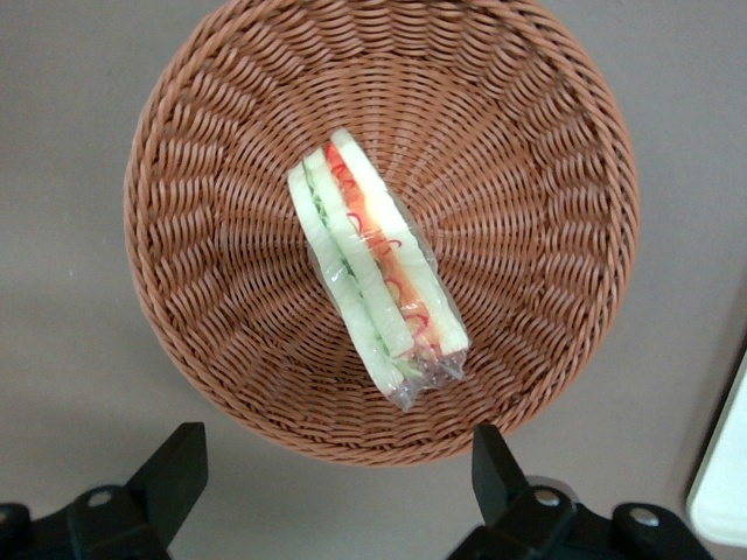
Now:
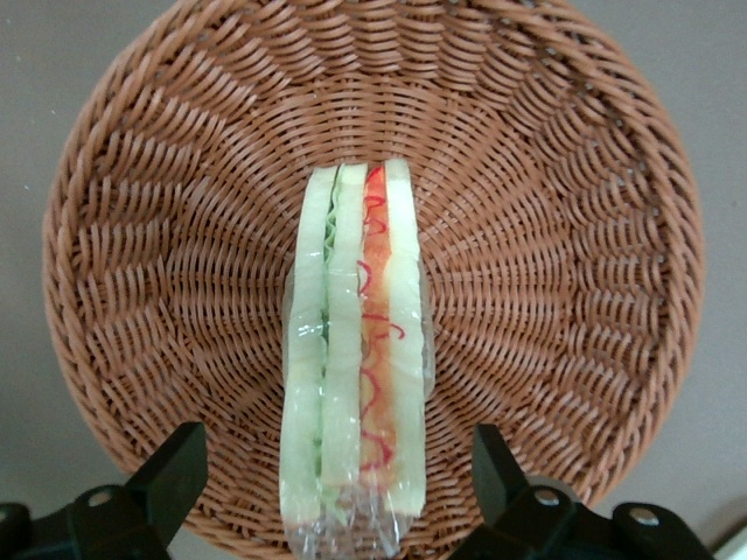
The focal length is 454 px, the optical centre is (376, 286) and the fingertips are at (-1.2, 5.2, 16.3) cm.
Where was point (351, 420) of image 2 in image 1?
[389, 309]
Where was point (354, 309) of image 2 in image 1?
[360, 246]
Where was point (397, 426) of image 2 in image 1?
[423, 298]
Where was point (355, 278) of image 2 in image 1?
[351, 225]
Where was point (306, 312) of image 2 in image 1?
[330, 265]
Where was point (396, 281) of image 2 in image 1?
[377, 211]
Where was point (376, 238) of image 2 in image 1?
[351, 192]
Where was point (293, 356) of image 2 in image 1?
[336, 296]
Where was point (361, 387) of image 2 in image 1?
[390, 291]
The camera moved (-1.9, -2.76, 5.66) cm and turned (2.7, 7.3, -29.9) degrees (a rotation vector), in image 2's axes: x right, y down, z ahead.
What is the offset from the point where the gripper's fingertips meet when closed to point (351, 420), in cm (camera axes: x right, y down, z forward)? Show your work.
Match in image 1: (389, 309)
Lens distortion: small
With the camera's turn undone = (389, 309) rotated by (-2.7, -7.3, 29.9) degrees = (315, 318)
Shift in y = 318 − 420 = -102 px
Pixels from centre = 318 − 286 = 32 px
Depth = (focal length × move down − pixels from centre × move ahead) ÷ shift = (454 × (-2.76) − 32 × 5.66) ÷ (-102) = (-1253.04 − 181.12) ÷ (-102) = -1434.16 ÷ (-102) = 14.1 cm
Right of the camera = (x − centre x) × depth ÷ focal length = (351 − 376) × 14.1 ÷ 454 = -0.8 cm
Down from the camera = (y − centre y) × depth ÷ focal length = (420 − 286) × 14.1 ÷ 454 = 4.2 cm
Offset = (right, down, depth) − fingertips = (-0.8, 4.2, 14.1) − (-1.2, 5.2, 16.3) = (0.4, -1.0, -2.2) cm
Between the fingers? maybe
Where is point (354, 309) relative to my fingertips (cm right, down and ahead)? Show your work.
Match in image 1: (360, 246)
Lens distortion: small
With the camera's turn undone = (360, 246) rotated by (-2.7, -7.3, 29.9) degrees = (321, 249)
Shift in y = 249 − 309 = -60 px
Pixels from centre = 249 − 286 = -37 px
Depth = (focal length × move down − pixels from centre × move ahead) ÷ shift = (454 × (-2.76) − (-37) × 5.66) ÷ (-60) = (-1253.04 − (-209.42)) ÷ (-60) = -1043.62 ÷ (-60) = 17.4 cm
Right of the camera = (x − centre x) × depth ÷ focal length = (354 − 376) × 17.4 ÷ 454 = -0.8 cm
Down from the camera = (y − centre y) × depth ÷ focal length = (309 − 286) × 17.4 ÷ 454 = 0.9 cm
Offset = (right, down, depth) − fingertips = (-0.8, 0.9, 17.4) − (-1.2, 5.2, 16.3) = (0.4, -4.3, 1.1) cm
Between the fingers? no
